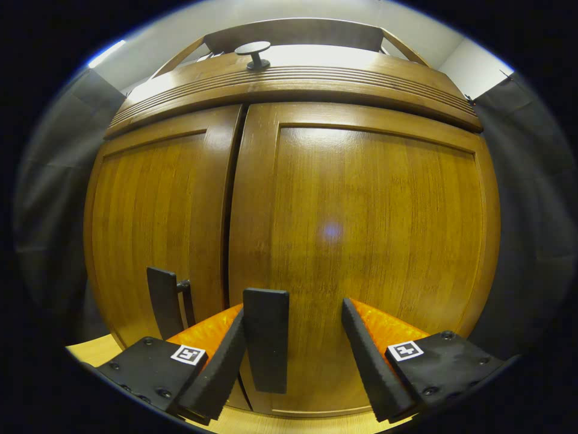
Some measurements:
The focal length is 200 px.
The surface at (438, 269): less than 5 centimetres from camera?
No.
The surface at (171, 208): less than 12 centimetres from camera?
No.
The surface at (313, 149): less than 20 centimetres from camera?
Yes.
The surface at (215, 119): less than 8 centimetres from camera?
No.
